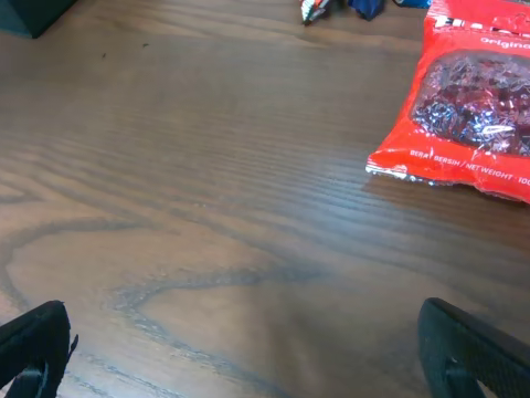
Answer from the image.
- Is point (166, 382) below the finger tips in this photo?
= yes
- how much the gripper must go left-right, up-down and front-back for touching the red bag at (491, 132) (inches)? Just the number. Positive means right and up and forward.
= (5.1, 1.0, 4.2)
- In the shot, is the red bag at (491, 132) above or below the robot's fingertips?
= above
